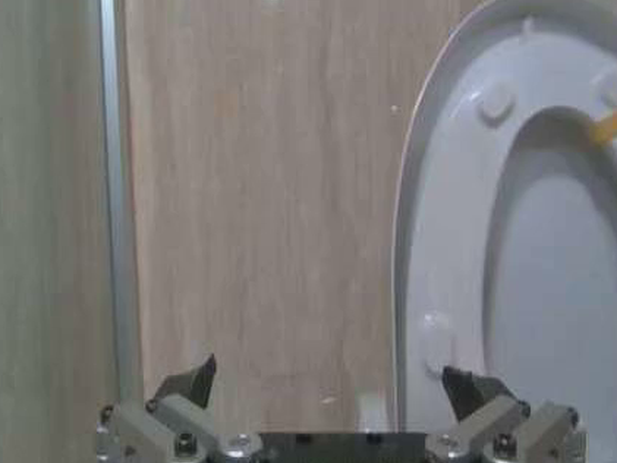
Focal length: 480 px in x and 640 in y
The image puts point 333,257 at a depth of 86.4 cm.
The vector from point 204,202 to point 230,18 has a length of 25.6 cm.
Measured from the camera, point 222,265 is 86.5 cm away.
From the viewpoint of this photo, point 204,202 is 86.6 cm away.
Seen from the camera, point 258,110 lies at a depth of 86.2 cm.
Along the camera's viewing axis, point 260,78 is 86.2 cm out.
